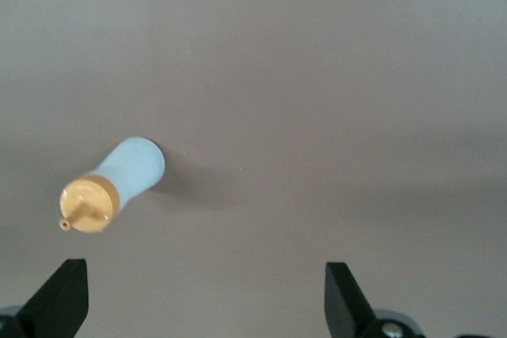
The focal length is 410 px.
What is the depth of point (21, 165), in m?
0.56
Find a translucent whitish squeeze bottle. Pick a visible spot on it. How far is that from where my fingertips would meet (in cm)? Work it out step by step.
Where the fingertips would meet: at (209, 270), depth ≈ 16.4 cm
Translucent whitish squeeze bottle: at (92, 199), depth ≈ 38.4 cm
Ahead = object depth - fingertip depth = 38.4 - 16.4 = 22.0 cm
Right of the fingertips ≈ -12.5 cm
Down from the fingertips ≈ 1.3 cm
Total distance = √(ahead² + right² + down²) = √(22.0² + (-12.5)² + 1.3²) = 25.3 cm
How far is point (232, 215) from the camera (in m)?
0.54
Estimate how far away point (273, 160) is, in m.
0.52
